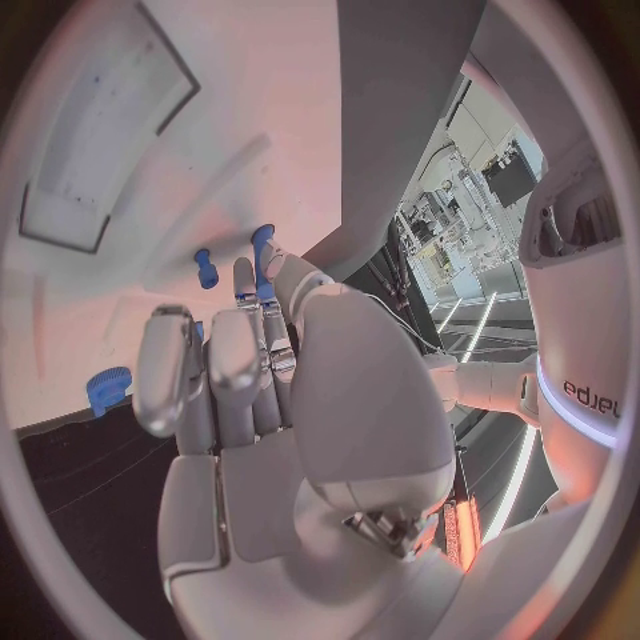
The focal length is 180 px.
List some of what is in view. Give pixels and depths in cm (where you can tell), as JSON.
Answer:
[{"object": "small blue peg", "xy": [260, 246], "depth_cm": 12.3}, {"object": "blue gear", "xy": [107, 390]}]

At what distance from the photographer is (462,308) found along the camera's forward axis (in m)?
3.499

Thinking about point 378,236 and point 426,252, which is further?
point 426,252

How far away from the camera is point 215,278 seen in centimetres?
10.5

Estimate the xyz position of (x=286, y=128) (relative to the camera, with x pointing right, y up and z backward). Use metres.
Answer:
(-0.015, 0.084, -0.077)

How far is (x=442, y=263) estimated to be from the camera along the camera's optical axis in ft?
9.394

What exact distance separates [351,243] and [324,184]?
8.11 inches

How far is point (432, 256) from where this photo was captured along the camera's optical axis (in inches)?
115.75

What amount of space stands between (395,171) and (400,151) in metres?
0.033

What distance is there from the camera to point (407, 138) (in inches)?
5.52

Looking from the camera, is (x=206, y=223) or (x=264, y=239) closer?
(x=206, y=223)

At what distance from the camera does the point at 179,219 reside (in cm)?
7.7

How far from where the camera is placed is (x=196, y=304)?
153 millimetres

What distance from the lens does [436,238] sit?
257.1 centimetres

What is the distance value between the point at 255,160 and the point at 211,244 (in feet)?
0.182

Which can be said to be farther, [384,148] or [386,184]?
[386,184]

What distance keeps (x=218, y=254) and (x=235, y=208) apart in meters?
0.036

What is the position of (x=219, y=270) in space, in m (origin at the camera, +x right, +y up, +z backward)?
(-0.080, 0.034, -0.139)
